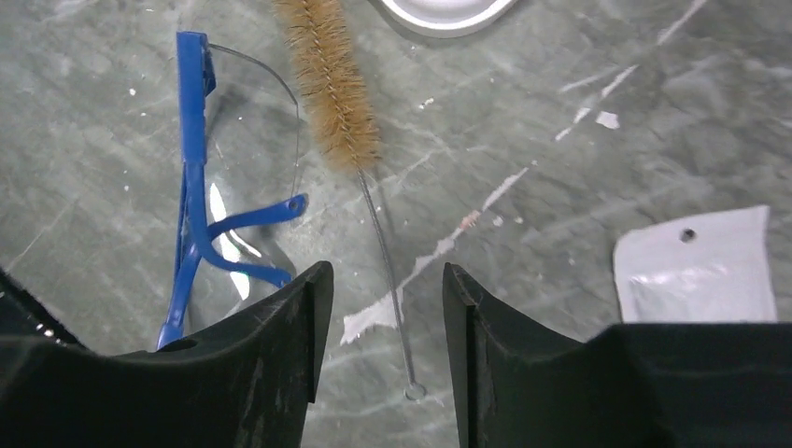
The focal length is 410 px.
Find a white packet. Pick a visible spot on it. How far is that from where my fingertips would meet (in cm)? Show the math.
Where the fingertips would meet: at (387, 273), depth ≈ 14.9 cm
White packet: at (691, 271), depth ≈ 16.6 cm
Forward = object depth - fingertip depth = 16.6 - 14.9 = 1.7 cm
Right of the fingertips ≈ 12.5 cm
Down from the fingertips ≈ 0.2 cm
Straight-line distance = √(forward² + right² + down²) = √(1.7² + 12.5² + 0.2²) = 12.6 cm
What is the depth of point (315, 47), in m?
0.167
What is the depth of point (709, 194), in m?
0.164
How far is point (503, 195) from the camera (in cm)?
17.3
